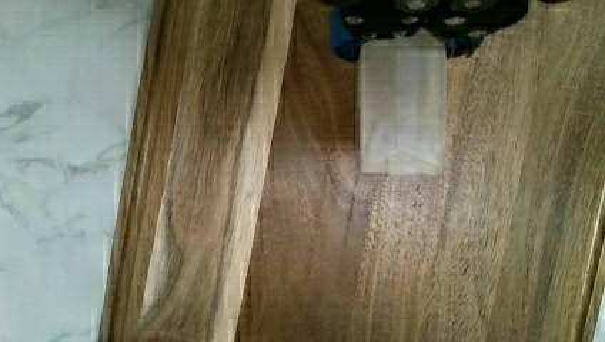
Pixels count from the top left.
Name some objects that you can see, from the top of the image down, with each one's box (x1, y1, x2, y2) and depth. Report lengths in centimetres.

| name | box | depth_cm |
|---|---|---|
| wooden cutting board | [238, 0, 605, 342] | 28.4 |
| wooden cutting board | [100, 0, 295, 342] | 28.7 |

